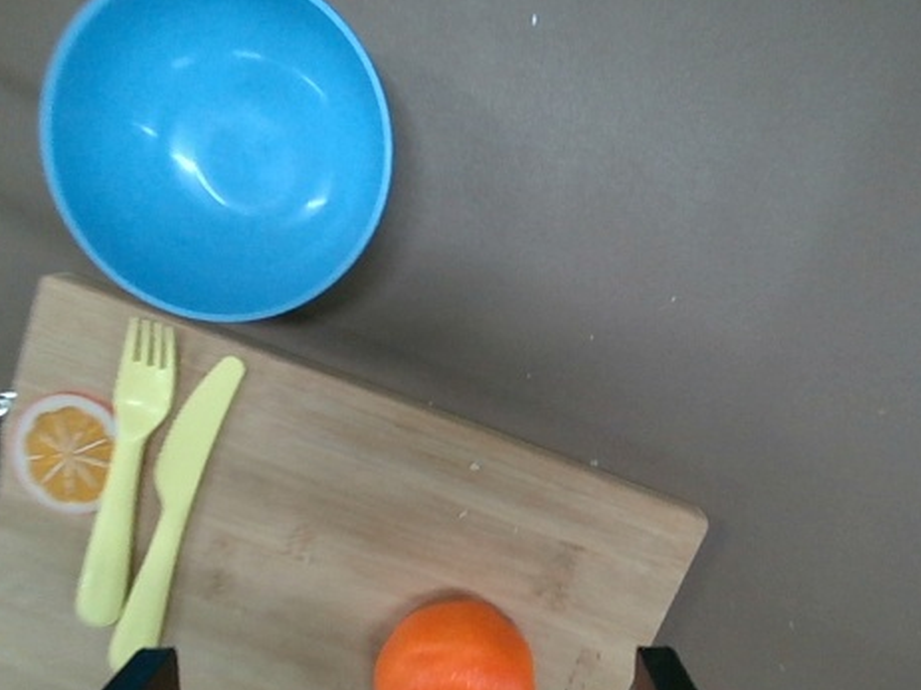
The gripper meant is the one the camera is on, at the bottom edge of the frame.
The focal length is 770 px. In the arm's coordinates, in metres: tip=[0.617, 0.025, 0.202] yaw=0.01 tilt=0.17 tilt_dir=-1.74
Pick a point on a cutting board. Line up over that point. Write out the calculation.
Cutting board: at (353, 504)
Where the gripper would land: (450, 391)
Offset right in the picture ≈ -0.046 m
Offset up in the picture ≈ -0.050 m
Picture right, in the arm's axes = (cos(yaw), sin(yaw)) = (cos(0.01), sin(0.01)) = (1.000, 0.010)
Picture up, in the arm's axes = (-sin(yaw), cos(yaw)) = (-0.010, 1.000)
Move = offset right × picture right + offset up × picture up = -0.046 × (1.000, 0.010) + (-0.050) × (-0.010, 1.000) = (-0.045, -0.050) m
Goal = tip + move = (0.617, 0.025) + (-0.045, -0.050) = (0.572, -0.025) m
Distance to move = √((-0.045)² + (-0.050)²) = 0.067 m
Lined up before the move (within 0.02 m)? 0.067 ≥ 0.02, so no
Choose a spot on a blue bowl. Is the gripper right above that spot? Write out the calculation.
Blue bowl: at (219, 140)
Where the gripper would land: (450, 391)
Offset right in the picture ≈ -0.096 m
Offset up in the picture ≈ 0.117 m
Picture right, in the arm's axes = (cos(yaw), sin(yaw)) = (cos(0.01), sin(0.01)) = (1.000, 0.010)
Picture up, in the arm's axes = (-sin(yaw), cos(yaw)) = (-0.010, 1.000)
Move = offset right × picture right + offset up × picture up = -0.096 × (1.000, 0.010) + 0.117 × (-0.010, 1.000) = (-0.097, 0.116) m
Goal = tip + move = (0.617, 0.025) + (-0.097, 0.116) = (0.520, 0.141) m
Distance to move = √((-0.097)² + 0.116²) = 0.151 m
Lined up (within 0.02 m)? 0.151 ≥ 0.02, so no
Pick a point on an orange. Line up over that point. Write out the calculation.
Orange: at (454, 681)
Where the gripper would land: (450, 391)
Offset right in the picture ≈ 0.003 m
Offset up in the picture ≈ -0.107 m
Picture right, in the arm's axes = (cos(yaw), sin(yaw)) = (cos(0.01), sin(0.01)) = (1.000, 0.010)
Picture up, in the arm's axes = (-sin(yaw), cos(yaw)) = (-0.010, 1.000)
Move = offset right × picture right + offset up × picture up = 0.003 × (1.000, 0.010) + (-0.107) × (-0.010, 1.000) = (0.004, -0.107) m
Goal = tip + move = (0.617, 0.025) + (0.004, -0.107) = (0.621, -0.082) m
Distance to move = √(0.004² + (-0.107)²) = 0.107 m
Lined up before the move (within 0.02 m)? 0.107 ≥ 0.02, so no
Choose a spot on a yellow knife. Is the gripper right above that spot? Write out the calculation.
Yellow knife: at (193, 434)
Where the gripper would land: (450, 391)
Offset right in the picture ≈ -0.118 m
Offset up in the picture ≈ -0.014 m
Picture right, in the arm's axes = (cos(yaw), sin(yaw)) = (cos(0.01), sin(0.01)) = (1.000, 0.010)
Picture up, in the arm's axes = (-sin(yaw), cos(yaw)) = (-0.010, 1.000)
Move = offset right × picture right + offset up × picture up = -0.118 × (1.000, 0.010) + (-0.014) × (-0.010, 1.000) = (-0.118, -0.015) m
Goal = tip + move = (0.617, 0.025) + (-0.118, -0.015) = (0.499, 0.010) m
Distance to move = √((-0.118)² + (-0.015)²) = 0.119 m
Lined up (within 0.02 m)? 0.119 ≥ 0.02, so no
